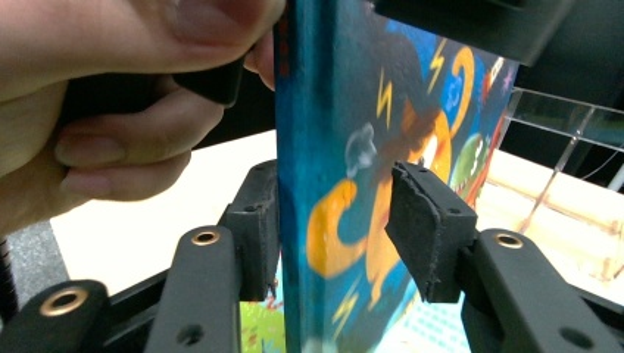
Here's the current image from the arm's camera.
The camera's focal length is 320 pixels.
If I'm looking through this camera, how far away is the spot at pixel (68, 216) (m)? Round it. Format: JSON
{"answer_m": 0.32}

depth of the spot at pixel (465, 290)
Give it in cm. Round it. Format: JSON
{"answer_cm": 7}

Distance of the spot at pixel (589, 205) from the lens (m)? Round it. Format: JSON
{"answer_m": 0.42}

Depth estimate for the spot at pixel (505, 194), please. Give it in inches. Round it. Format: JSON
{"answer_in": 17}

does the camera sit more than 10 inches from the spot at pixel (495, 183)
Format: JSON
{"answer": true}

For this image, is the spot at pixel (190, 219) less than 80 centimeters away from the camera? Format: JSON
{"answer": true}

